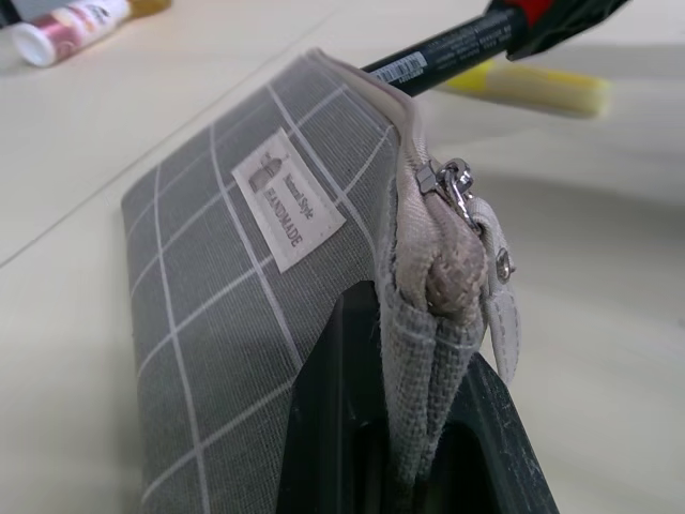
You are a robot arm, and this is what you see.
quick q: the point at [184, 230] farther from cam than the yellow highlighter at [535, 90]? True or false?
False
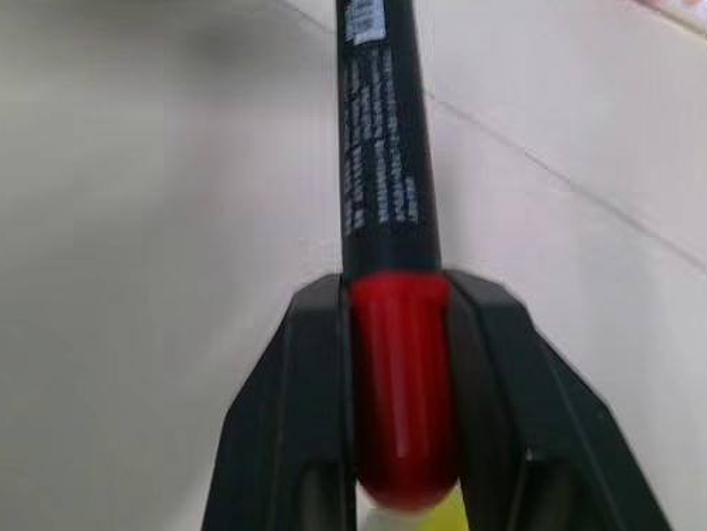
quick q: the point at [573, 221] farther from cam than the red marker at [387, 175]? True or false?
True
